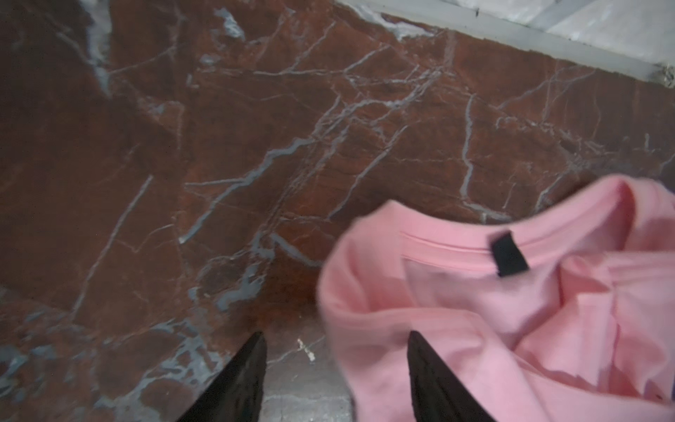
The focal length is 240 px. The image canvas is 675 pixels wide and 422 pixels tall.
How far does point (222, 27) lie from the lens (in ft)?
0.35

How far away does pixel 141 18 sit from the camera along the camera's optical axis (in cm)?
9.9

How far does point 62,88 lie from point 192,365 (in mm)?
118

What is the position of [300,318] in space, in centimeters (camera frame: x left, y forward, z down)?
(1.6, 10.9, 4.7)

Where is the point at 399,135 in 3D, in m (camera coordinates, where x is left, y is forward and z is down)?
(-0.032, 0.120, -0.035)

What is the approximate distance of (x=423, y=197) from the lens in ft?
0.40

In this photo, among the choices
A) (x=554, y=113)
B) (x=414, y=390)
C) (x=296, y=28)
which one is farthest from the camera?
(x=554, y=113)

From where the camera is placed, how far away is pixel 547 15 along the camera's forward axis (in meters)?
0.15

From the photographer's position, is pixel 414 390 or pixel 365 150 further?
pixel 365 150

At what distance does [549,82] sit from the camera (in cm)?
13.8

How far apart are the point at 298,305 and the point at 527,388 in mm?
115

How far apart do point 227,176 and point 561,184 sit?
184 mm

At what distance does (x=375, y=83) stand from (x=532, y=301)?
0.13 m

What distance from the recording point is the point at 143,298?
9.8cm

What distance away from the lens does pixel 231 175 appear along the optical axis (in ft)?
0.34

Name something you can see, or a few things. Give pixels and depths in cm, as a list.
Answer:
- cloth (511, 311): 12.1 cm

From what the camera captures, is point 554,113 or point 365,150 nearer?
point 365,150

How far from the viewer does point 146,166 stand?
0.324ft
